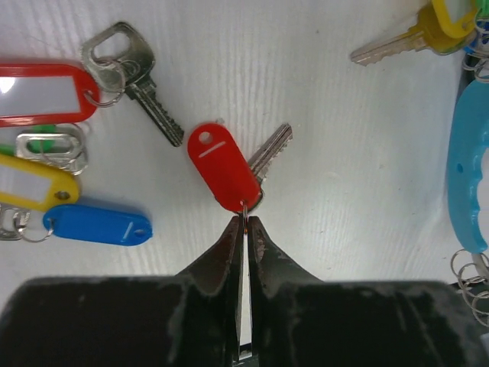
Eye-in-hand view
If this image were projected onto a thin screen and watched from behind the screen, would the red-tagged key at (x=215, y=153) appear to the right or left of the yellow plastic key tag at (x=31, y=185)?
(A) left
(B) right
=> A
In the camera image, which way should you move to go from the red-tagged key at (x=215, y=153) toward the yellow plastic key tag at (x=31, y=185), left or right?
(A) left
(B) right
=> A
